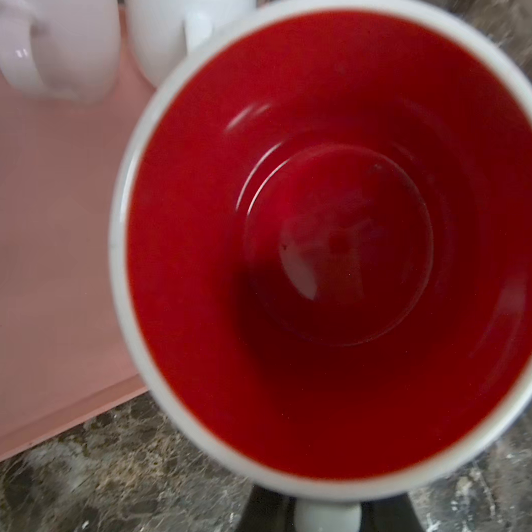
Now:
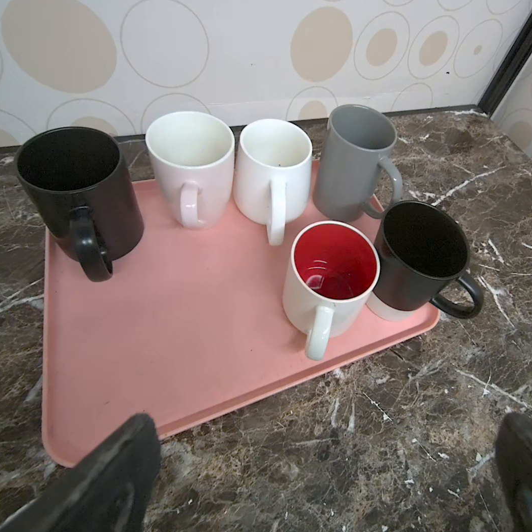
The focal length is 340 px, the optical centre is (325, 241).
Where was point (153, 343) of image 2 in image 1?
[3, 295]
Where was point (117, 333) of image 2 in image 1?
out of view
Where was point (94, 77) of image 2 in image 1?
out of view
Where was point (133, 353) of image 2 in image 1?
out of view
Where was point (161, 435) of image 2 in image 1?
[23, 444]
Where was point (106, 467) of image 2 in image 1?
on the gripper
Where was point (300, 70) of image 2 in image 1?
out of view
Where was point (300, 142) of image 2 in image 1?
out of view
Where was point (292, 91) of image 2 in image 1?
out of view
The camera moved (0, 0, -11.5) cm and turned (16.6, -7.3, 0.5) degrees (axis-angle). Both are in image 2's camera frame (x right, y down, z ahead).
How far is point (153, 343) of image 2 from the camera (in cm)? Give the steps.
In image 1: (3, 295)
Lens distortion: small, but non-square pixels can throw off triangulation
Estimated depth: about 31.3 cm
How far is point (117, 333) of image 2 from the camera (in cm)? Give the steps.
In image 1: out of view, so can't triangulate
Estimated depth: about 31.2 cm
